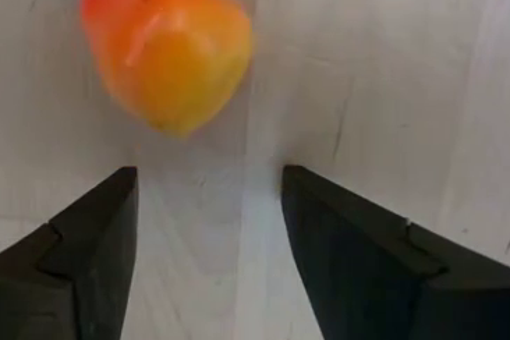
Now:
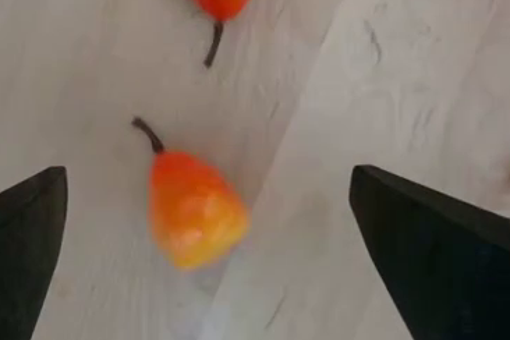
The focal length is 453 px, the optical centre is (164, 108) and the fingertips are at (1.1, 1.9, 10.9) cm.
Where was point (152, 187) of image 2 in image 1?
[88, 31]
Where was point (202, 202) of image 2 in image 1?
[168, 20]
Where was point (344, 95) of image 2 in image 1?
out of view
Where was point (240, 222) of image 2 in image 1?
[240, 27]
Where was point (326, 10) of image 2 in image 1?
out of view
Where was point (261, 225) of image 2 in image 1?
[277, 23]
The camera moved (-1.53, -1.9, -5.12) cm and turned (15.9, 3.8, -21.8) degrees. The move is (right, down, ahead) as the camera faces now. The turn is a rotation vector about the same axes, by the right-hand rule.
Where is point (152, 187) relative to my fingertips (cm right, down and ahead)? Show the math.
In image 1: (88, 31)
Lens distortion: small
Without the rotation = (88, 31) rotated by (-15.9, -3.8, 21.8) degrees = (69, 126)
Disparity in x = 69 - 152 = -83 px
Pixels from centre = 69 - 164 = -95 px
Depth = (focal length × move right - pixels from centre × move ahead) / disparity = (453 × (-1.53) - (-95) × (-5.12)) / (-83) = (-693.09 - 486.4) / (-83) = -1179.49 / (-83) = 14.2 cm
Right of the camera = (x - centre x) × depth / focal length = (152 - 164) × 14.2 / 453 = -0.4 cm
Down from the camera = (y - centre y) × depth / focal length = (187 - 108) × 14.2 / 453 = 2.5 cm
Offset = (right, down, depth) - fingertips = (-0.4, 2.5, 14.2) - (1.1, 1.9, 10.9) = (-1.5, 0.6, 3.3) cm
Between the fingers? no
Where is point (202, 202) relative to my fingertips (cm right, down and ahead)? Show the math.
In image 1: (168, 20)
Lens distortion: small
Without the rotation = (168, 20) rotated by (-15.9, -3.8, 21.8) degrees = (147, 146)
Disparity in y = 146 - 202 = -56 px
Pixels from centre = 146 - 108 = 38 px
Depth = (focal length × move down - pixels from centre × move ahead) / disparity = (453 × (-1.9) - 38 × (-5.12)) / (-56) = (-860.7 - (-194.56)) / (-56) = -666.14 / (-56) = 11.9 cm
Right of the camera = (x - centre x) × depth / focal length = (202 - 164) × 11.9 / 453 = 1.0 cm
Down from the camera = (y - centre y) × depth / focal length = (202 - 108) × 11.9 / 453 = 2.5 cm
Offset = (right, down, depth) - fingertips = (1.0, 2.5, 11.9) - (1.1, 1.9, 10.9) = (-0.1, 0.6, 1.0) cm
Between the fingers? maybe
